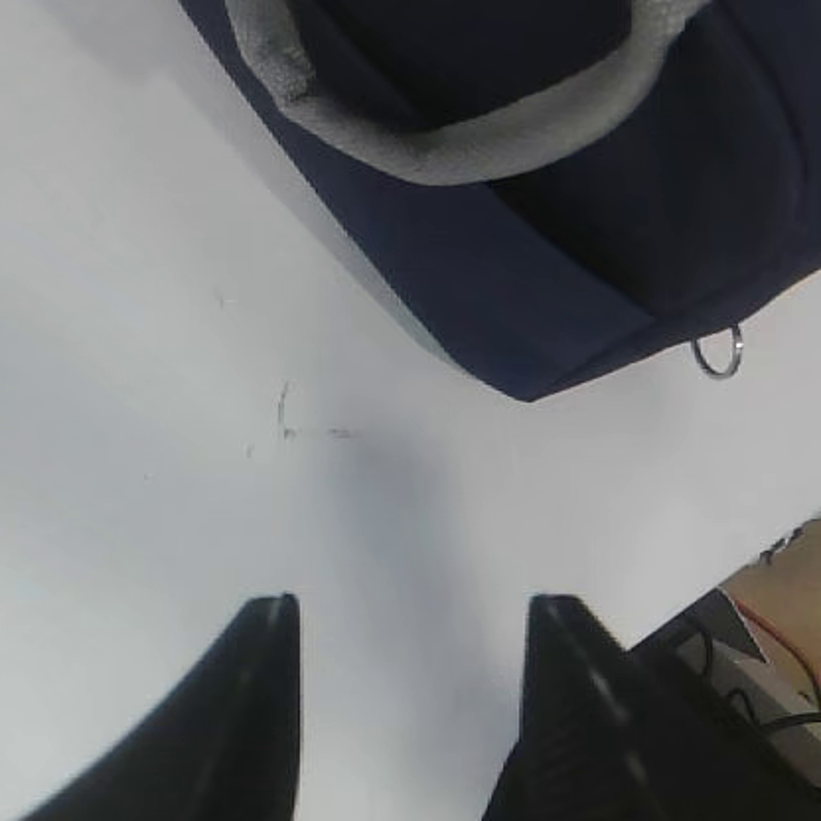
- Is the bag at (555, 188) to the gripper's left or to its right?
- Right.
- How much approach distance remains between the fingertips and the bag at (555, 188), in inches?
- 6.6 in.
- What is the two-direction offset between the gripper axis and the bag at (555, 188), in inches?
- Right by 1.5 in, up by 1.5 in.
